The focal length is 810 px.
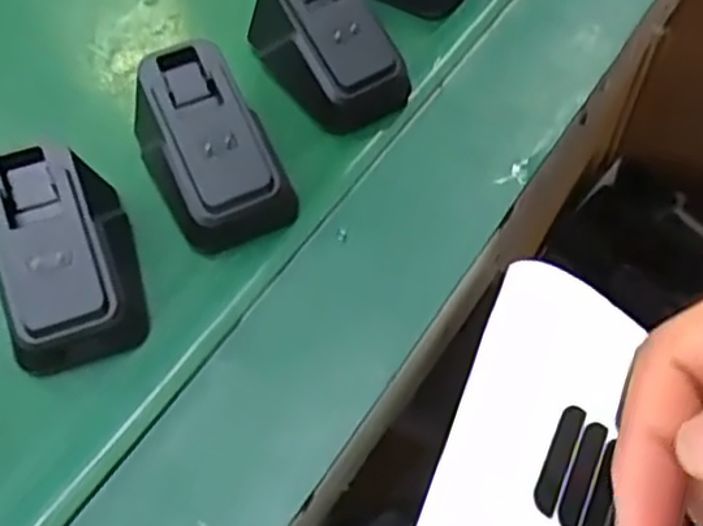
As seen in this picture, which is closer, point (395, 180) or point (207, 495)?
point (207, 495)

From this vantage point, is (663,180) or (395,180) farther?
(663,180)

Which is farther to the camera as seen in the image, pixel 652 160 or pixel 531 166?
pixel 652 160

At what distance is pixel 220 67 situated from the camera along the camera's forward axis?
28.6 centimetres

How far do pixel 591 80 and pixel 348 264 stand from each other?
133 millimetres

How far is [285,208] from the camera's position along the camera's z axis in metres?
0.29

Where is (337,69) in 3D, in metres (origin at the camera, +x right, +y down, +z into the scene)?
(-0.005, -0.074, 0.306)

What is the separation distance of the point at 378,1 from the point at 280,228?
126mm

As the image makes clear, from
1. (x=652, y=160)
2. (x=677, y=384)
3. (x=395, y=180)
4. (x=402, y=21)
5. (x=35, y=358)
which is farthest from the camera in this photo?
(x=652, y=160)

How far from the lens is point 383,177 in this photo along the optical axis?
0.29m

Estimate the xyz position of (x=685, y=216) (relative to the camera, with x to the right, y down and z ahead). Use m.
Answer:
(0.387, -0.054, 0.921)

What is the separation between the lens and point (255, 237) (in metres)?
0.29

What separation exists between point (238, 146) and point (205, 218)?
2.7 centimetres

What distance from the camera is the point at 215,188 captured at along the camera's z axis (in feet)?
0.91

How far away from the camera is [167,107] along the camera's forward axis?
278mm

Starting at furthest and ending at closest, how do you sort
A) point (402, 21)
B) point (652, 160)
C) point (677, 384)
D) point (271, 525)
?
point (652, 160)
point (402, 21)
point (271, 525)
point (677, 384)

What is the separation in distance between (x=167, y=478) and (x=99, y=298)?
0.195 ft

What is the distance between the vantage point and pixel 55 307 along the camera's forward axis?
252mm

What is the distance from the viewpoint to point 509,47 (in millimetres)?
331

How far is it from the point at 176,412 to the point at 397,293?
83 mm

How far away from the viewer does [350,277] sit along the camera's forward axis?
27.6cm

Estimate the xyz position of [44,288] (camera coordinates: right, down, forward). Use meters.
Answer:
(-0.094, 0.008, 0.253)

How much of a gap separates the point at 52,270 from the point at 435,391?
14.0 cm
